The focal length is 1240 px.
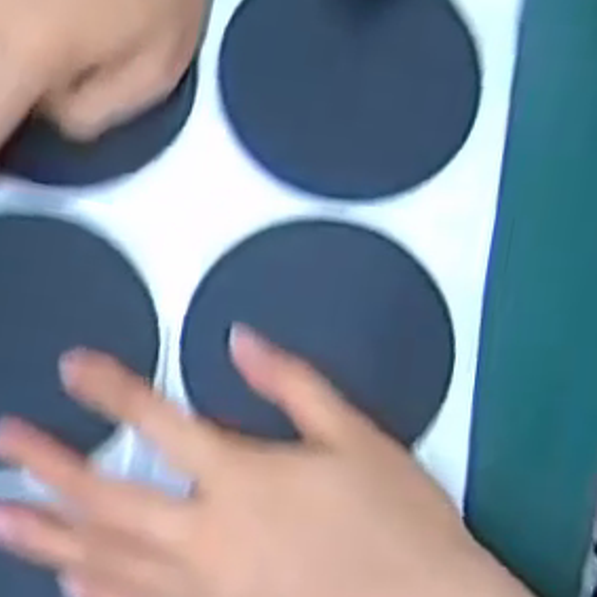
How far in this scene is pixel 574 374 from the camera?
0.546m

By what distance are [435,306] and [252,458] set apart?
85 millimetres

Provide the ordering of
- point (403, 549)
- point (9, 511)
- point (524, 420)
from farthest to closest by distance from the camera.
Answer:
point (524, 420), point (9, 511), point (403, 549)

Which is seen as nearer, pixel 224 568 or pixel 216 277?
pixel 224 568

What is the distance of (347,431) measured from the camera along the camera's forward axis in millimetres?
409

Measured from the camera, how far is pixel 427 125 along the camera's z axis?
1.452 feet

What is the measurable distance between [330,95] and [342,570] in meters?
0.169

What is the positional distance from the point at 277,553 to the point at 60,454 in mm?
86

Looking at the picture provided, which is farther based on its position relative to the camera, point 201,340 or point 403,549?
point 201,340

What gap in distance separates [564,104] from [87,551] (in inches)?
10.83

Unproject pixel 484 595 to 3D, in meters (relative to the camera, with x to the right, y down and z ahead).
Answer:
(0.058, 0.093, 0.385)

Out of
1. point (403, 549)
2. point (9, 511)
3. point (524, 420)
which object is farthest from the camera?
point (524, 420)

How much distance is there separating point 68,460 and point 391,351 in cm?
11.7

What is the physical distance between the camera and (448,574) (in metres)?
0.385

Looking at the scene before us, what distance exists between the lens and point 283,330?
0.442 meters

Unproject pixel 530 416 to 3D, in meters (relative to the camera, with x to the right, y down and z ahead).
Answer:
(0.103, 0.052, 0.542)

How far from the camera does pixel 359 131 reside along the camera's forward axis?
0.445 metres

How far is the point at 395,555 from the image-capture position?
38.6 cm

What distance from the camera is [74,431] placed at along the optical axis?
438 millimetres

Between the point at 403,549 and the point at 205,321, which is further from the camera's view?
the point at 205,321

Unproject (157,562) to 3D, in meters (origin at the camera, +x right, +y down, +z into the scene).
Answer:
(-0.046, 0.086, 0.407)

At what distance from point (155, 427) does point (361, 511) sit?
7.7 centimetres

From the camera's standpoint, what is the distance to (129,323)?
44.7 centimetres
